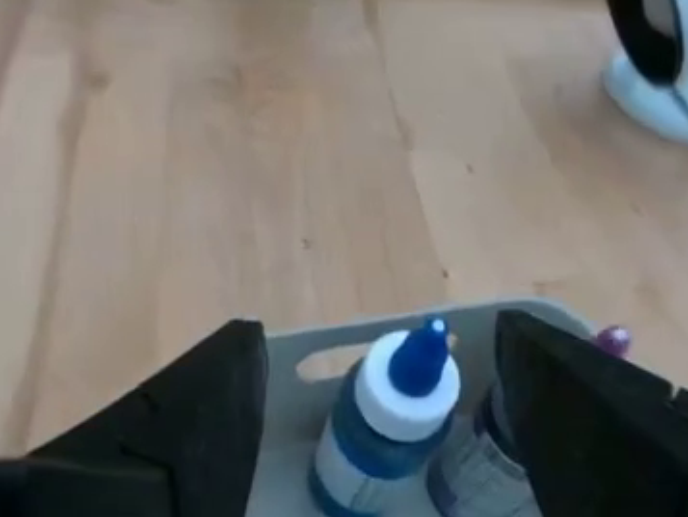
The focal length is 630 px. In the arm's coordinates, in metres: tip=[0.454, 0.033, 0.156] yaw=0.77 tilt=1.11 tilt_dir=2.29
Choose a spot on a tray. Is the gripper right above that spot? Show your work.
Tray: at (299, 353)
Where the gripper would land: below the picture
Gap right in the picture ≈ -0.009 m
Gap up in the picture ≈ 0.047 m
Picture right, in the arm's axes = (cos(yaw), sin(yaw)) = (cos(0.77), sin(0.77)) = (0.718, 0.696)
Picture up, in the arm's axes = (-sin(yaw), cos(yaw)) = (-0.696, 0.718)
Move = gap right · picture right + gap up · picture up = -0.009 · (0.718, 0.696) + 0.047 · (-0.696, 0.718) = (-0.039, 0.027) m
New position = tip + move = (0.454, 0.033) + (-0.039, 0.027) = (0.415, 0.060) m
Length of the move = √((-0.039)² + 0.027²) = 0.047 m
Lined up (within 0.02 m)? 0.047 ≥ 0.02, so no
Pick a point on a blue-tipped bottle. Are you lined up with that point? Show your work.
Blue-tipped bottle: at (376, 427)
Where the gripper would land: below the picture
Gap right in the picture ≈ 0.011 m
Gap up in the picture ≈ 0.017 m
Picture right, in the arm's axes = (cos(yaw), sin(yaw)) = (cos(0.77), sin(0.77)) = (0.718, 0.696)
Picture up, in the arm's axes = (-sin(yaw), cos(yaw)) = (-0.696, 0.718)
Move = gap right · picture right + gap up · picture up = 0.011 · (0.718, 0.696) + 0.017 · (-0.696, 0.718) = (-0.004, 0.020) m
New position = tip + move = (0.454, 0.033) + (-0.004, 0.020) = (0.450, 0.053) m
Length of the move = √((-0.004)² + 0.020²) = 0.02040 m
Lined up (within 0.02 m)? 0.02040 ≥ 0.02, so no
